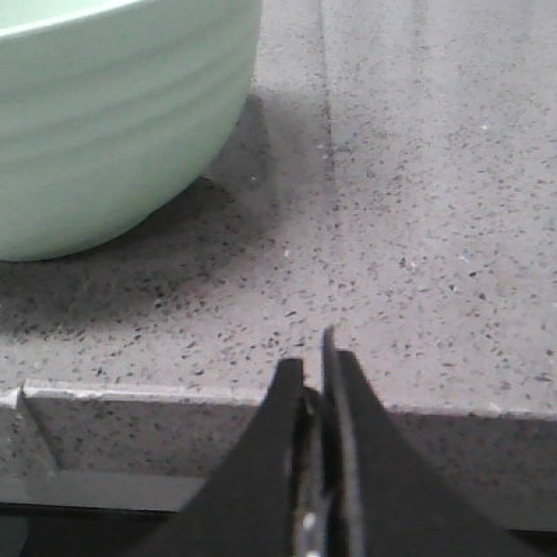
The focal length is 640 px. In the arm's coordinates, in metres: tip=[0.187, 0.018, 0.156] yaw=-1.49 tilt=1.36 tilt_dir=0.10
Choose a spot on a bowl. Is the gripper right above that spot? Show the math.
Bowl: at (51, 102)
Where the gripper would land: (345, 554)
Offset right in the picture ≈ -0.063 m
Offset up in the picture ≈ 0.074 m
Picture right, in the arm's axes = (cos(yaw), sin(yaw)) = (cos(-1.49), sin(-1.49)) = (0.081, -0.997)
Picture up, in the arm's axes = (-sin(yaw), cos(yaw)) = (0.997, 0.081)
Move = offset right × picture right + offset up × picture up = -0.063 × (0.081, -0.997) + 0.074 × (0.997, 0.081) = (0.069, 0.069) m
Target = tip + move = (0.187, 0.018) + (0.069, 0.069) = (0.256, 0.087) m
Distance to move = √(0.069² + 0.069²) = 0.098 m
Lined up (within 0.02 m)? 0.098 ≥ 0.02, so no
